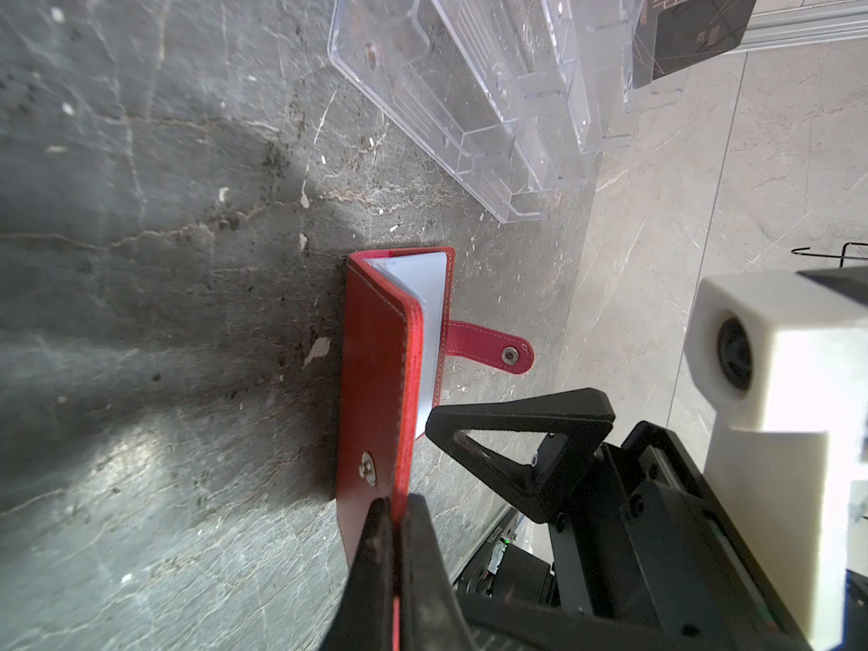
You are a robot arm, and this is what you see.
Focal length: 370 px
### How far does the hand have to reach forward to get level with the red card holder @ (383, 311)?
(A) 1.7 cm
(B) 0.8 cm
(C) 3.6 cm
(C) 3.6 cm

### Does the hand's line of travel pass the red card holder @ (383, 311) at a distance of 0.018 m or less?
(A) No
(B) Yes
(A) No

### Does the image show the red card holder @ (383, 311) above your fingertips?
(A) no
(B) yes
(B) yes

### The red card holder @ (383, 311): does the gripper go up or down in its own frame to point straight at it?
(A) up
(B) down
(A) up

